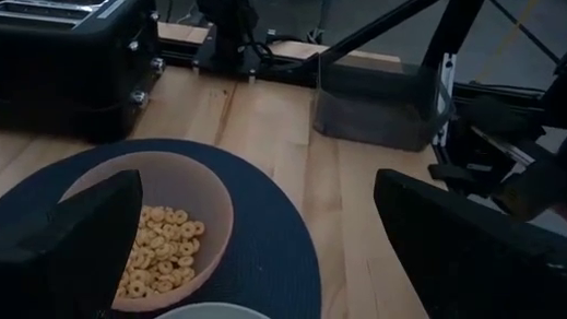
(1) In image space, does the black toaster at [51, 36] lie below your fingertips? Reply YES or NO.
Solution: NO.
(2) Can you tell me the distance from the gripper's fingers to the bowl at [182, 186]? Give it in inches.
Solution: The distance separating the bowl at [182, 186] from the fingertips is 12.7 in.
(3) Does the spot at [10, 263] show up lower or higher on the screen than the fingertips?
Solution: The spot at [10, 263] is lower in the image.
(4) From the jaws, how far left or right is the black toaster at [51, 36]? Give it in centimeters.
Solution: Taken left-right from the claw, the black toaster at [51, 36] is located 22.8 cm left.
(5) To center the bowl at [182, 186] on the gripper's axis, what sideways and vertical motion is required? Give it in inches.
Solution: The sideways and vertical offset from the gripper's axis to the bowl at [182, 186] is 2.8 in left and 6.1 in down.
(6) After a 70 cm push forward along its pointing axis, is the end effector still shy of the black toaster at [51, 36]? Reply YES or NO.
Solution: NO
